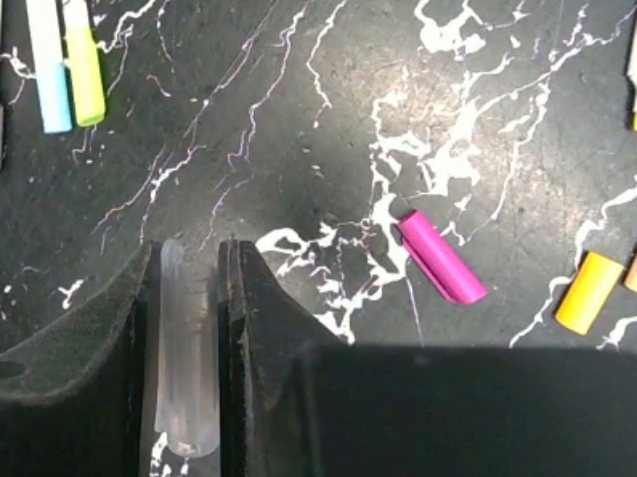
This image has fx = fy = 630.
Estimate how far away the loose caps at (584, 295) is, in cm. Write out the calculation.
Actual size ≈ 3.1 cm
Opposite edges: (566, 326), (608, 258)
Apparent size = √((608 − 566)² + (326 − 258)²) = 80 px
Depth = focal length × actual size / apparent size = 630 × 3.1 / 80 = 24.4 cm
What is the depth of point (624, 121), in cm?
24.2
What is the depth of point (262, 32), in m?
0.265
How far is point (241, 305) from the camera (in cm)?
9.9
